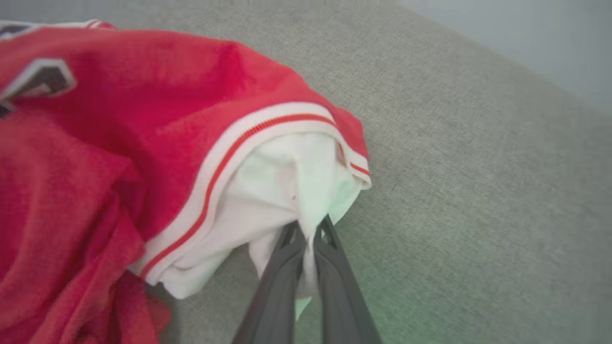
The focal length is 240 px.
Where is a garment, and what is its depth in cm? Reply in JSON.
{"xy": [177, 148], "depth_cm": 9.4}
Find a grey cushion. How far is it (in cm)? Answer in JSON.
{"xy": [476, 230], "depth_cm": 13.0}
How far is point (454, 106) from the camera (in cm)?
16.5
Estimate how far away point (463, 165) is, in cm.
14.6
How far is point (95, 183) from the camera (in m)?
0.080
